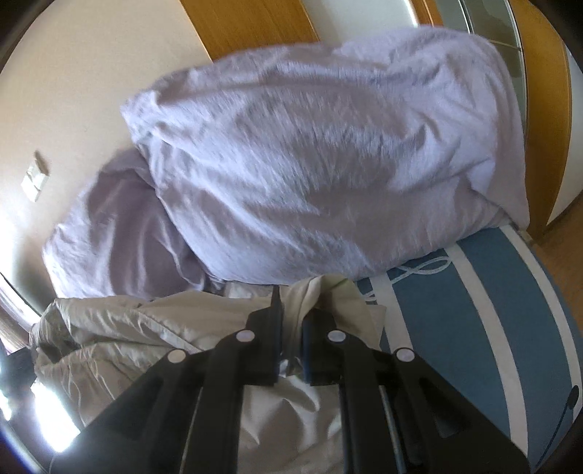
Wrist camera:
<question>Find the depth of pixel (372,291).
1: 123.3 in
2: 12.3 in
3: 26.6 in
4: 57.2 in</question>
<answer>2: 12.3 in</answer>
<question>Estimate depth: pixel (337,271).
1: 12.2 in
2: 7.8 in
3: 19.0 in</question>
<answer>1: 12.2 in</answer>
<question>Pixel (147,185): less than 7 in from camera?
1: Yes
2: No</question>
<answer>2: No</answer>
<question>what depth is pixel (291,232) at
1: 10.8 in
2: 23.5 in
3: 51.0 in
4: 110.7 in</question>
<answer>1: 10.8 in</answer>
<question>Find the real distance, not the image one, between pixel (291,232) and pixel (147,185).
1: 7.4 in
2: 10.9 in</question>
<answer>2: 10.9 in</answer>
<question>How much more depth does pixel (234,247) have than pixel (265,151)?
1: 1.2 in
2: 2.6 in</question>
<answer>2: 2.6 in</answer>
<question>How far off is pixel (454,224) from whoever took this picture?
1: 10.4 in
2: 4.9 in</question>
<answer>1: 10.4 in</answer>
